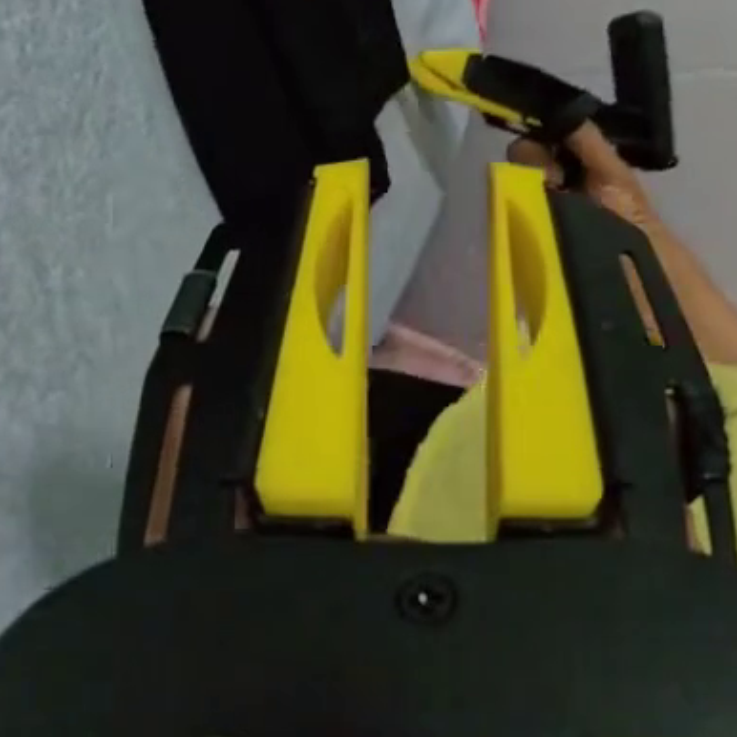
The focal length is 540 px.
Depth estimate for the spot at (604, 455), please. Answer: About 7.2 cm.
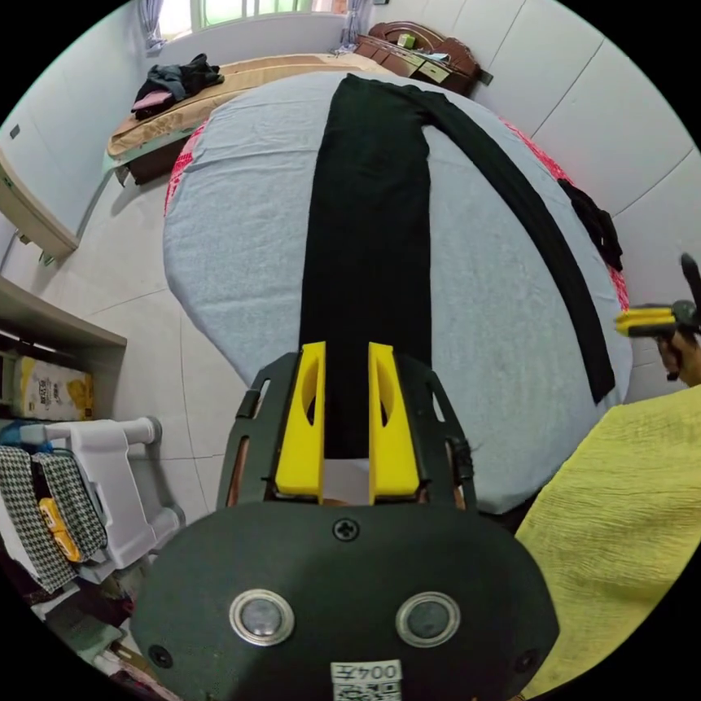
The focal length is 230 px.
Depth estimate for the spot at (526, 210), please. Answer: About 32.6 cm.
